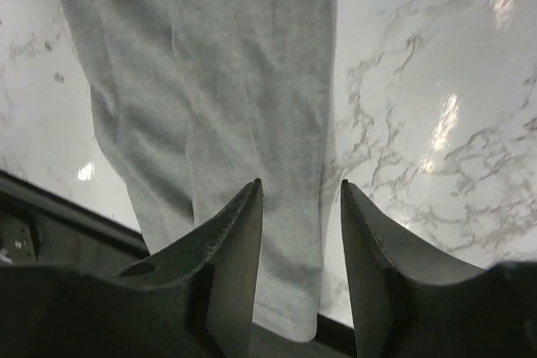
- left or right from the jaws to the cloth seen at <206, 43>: Left
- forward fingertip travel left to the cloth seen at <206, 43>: 5.1 in
